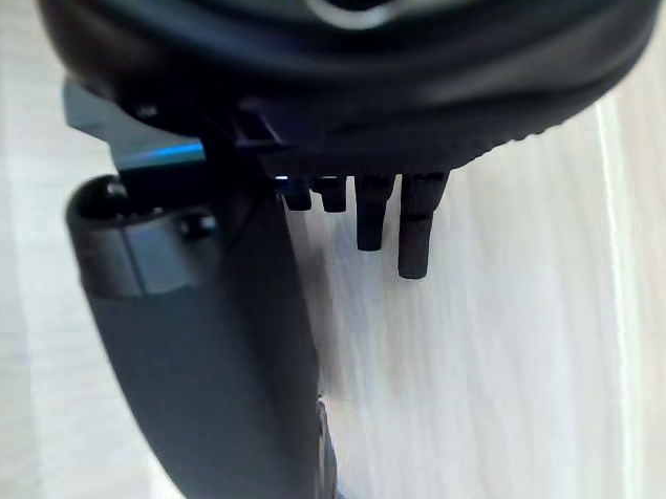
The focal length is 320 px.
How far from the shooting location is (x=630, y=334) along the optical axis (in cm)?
10.9

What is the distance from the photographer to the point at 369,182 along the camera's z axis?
12.4 cm

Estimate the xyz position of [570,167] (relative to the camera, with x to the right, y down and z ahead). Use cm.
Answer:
(9.2, -3.2, 12.2)

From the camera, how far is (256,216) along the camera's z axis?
0.206 feet

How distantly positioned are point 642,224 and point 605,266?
0.02 m

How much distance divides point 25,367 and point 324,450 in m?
0.31

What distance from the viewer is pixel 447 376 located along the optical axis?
0.18 metres

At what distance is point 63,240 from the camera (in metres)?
0.29

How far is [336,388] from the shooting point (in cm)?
28.1

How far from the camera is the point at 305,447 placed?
0.08 meters

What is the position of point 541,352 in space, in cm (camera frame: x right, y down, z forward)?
(9.0, 4.5, 13.5)

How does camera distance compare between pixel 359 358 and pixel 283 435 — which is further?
pixel 359 358

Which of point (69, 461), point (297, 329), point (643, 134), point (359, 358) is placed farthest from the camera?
point (69, 461)

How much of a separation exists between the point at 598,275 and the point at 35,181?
1.350 ft

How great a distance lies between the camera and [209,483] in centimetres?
6.6

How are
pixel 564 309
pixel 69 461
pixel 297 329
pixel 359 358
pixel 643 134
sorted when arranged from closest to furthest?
pixel 297 329
pixel 643 134
pixel 564 309
pixel 359 358
pixel 69 461

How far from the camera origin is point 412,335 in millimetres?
199

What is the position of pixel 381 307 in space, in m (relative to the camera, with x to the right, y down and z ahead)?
(0.034, 0.041, 0.224)

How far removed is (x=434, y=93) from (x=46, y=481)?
0.41 metres

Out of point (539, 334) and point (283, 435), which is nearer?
point (283, 435)

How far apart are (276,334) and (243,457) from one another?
25 mm

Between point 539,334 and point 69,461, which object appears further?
point 69,461

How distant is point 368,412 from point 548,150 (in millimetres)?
211
